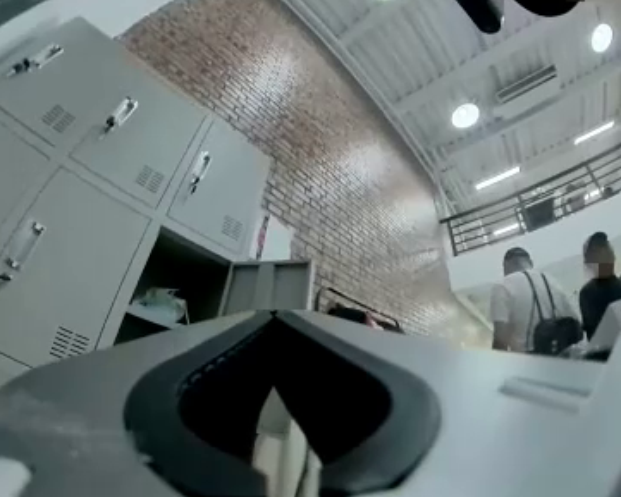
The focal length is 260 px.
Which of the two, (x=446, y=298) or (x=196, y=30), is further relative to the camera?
(x=446, y=298)

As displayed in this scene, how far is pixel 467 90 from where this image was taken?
3713 mm

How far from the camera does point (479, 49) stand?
122.76 inches

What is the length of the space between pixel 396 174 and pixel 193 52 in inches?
113.80

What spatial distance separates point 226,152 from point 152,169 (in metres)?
0.29

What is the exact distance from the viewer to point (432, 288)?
3.34 meters

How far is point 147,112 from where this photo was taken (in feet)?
1.92

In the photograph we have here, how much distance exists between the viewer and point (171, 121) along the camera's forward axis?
649mm

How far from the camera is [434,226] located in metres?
4.15

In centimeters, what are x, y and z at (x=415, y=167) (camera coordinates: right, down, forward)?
(184.9, -130.9, 429.9)

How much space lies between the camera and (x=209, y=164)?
74.1cm

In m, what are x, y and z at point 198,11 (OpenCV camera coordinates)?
(-0.802, -1.779, 1.303)

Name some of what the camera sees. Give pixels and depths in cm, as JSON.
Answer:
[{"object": "open locker", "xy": [166, 303], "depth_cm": 65.7}]

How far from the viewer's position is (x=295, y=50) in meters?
2.23

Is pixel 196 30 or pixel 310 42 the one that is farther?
pixel 310 42

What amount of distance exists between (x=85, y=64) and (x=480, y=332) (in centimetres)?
687.0

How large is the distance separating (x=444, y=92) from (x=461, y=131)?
3.276ft
